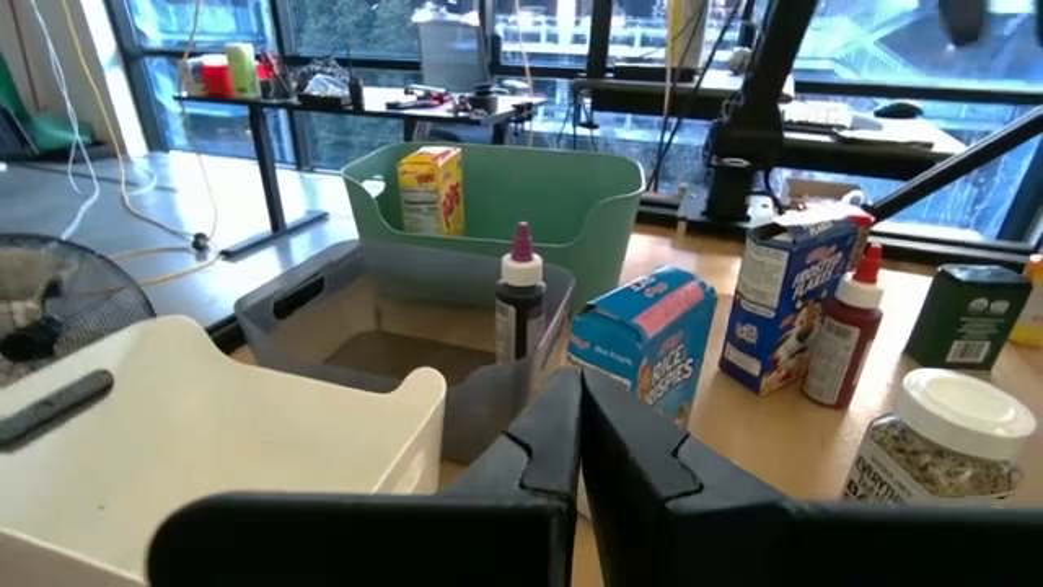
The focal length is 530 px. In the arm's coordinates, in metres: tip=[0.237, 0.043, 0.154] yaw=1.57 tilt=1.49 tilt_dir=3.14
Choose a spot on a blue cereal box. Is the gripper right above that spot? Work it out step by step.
Blue cereal box: at (642, 326)
Going straight down, the gripper lands: below the picture
Gap right in the picture ~ 0.042 m
Gap up in the picture ~ 0.111 m
Picture right, in the arm's axes = (cos(yaw), sin(yaw)) = (cos(1.57), sin(1.57)) = (0.001, 1.000)
Picture up, in the arm's axes = (-sin(yaw), cos(yaw)) = (-1.000, 0.001)
Move = gap right * picture right + gap up * picture up = 0.042 * (0.001, 1.000) + 0.111 * (-1.000, 0.001) = (-0.111, 0.042) m
Target = tip + move = (0.237, 0.043) + (-0.111, 0.042) = (0.126, 0.085) m
Length of the move = sqrt((-0.111)**2 + 0.042**2) = 0.119 m
Lined up (within 0.02 m)? 0.119 >= 0.02, so no
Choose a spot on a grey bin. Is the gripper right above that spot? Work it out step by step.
Grey bin: at (375, 312)
Going straight down, the gripper lands: below the picture
Gap right in the picture ~ -0.133 m
Gap up in the picture ~ 0.317 m
Picture right, in the arm's axes = (cos(yaw), sin(yaw)) = (cos(1.57), sin(1.57)) = (0.001, 1.000)
Picture up, in the arm's axes = (-sin(yaw), cos(yaw)) = (-1.000, 0.001)
Move = gap right * picture right + gap up * picture up = -0.133 * (0.001, 1.000) + 0.317 * (-1.000, 0.001) = (-0.317, -0.133) m
Target = tip + move = (0.237, 0.043) + (-0.317, -0.133) = (-0.080, -0.090) m
Length of the move = sqrt((-0.317)**2 + (-0.133)**2) = 0.344 m
Lined up (within 0.02 m)? 0.344 >= 0.02, so no
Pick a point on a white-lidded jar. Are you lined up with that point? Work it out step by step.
White-lidded jar: at (939, 449)
Going straight down, the gripper lands: below the picture
Gap right in the picture ~ 0.161 m
Gap up in the picture ~ 0.076 m
Picture right, in the arm's axes = (cos(yaw), sin(yaw)) = (cos(1.57), sin(1.57)) = (0.001, 1.000)
Picture up, in the arm's axes = (-sin(yaw), cos(yaw)) = (-1.000, 0.001)
Move = gap right * picture right + gap up * picture up = 0.161 * (0.001, 1.000) + 0.076 * (-1.000, 0.001) = (-0.076, 0.161) m
Target = tip + move = (0.237, 0.043) + (-0.076, 0.161) = (0.161, 0.204) m
Length of the move = sqrt((-0.076)**2 + 0.161**2) = 0.178 m
Lined up (within 0.02 m)? 0.178 >= 0.02, so no
